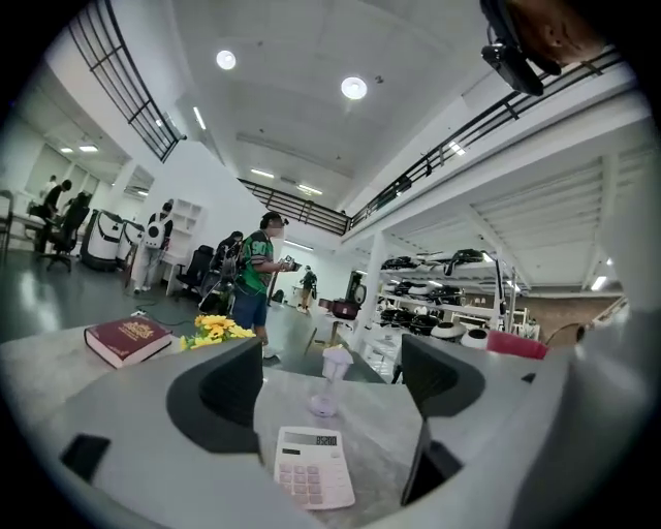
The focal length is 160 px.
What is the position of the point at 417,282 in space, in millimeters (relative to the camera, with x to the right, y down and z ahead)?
(1293, 310, 2203)

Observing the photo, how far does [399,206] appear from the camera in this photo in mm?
2603

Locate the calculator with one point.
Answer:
(312,467)

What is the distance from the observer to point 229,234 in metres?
3.096

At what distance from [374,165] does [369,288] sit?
444.1cm

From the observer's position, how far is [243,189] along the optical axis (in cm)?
324.3

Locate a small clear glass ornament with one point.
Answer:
(331, 377)

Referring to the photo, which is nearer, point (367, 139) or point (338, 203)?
point (367, 139)

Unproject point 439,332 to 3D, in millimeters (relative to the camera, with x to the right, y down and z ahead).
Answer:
(1099, 726, 1350)

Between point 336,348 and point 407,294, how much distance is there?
1980 millimetres

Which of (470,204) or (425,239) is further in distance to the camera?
(425,239)

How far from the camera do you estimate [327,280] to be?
5.756 m

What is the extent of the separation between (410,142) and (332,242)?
157.12 inches

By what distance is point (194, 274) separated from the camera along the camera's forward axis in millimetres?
2598

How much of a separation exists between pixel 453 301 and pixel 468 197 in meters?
1.225

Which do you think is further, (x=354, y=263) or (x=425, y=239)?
(x=354, y=263)

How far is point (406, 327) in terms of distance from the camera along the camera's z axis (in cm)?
190.9

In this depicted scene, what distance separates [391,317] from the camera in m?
2.272

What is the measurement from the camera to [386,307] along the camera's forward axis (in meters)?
2.751
